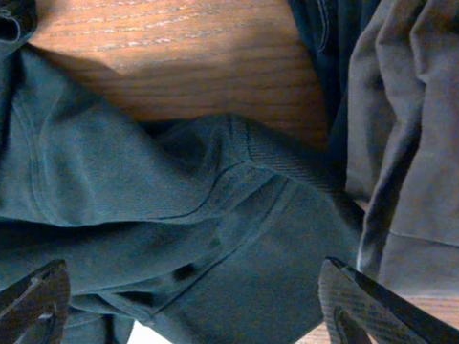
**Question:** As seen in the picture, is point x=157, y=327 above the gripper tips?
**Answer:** no

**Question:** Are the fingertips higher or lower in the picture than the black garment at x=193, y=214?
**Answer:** lower

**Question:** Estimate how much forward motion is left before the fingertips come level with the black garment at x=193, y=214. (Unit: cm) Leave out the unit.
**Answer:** 7.7

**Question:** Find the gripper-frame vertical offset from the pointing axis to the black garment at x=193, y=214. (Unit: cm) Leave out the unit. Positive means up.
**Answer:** -2.4

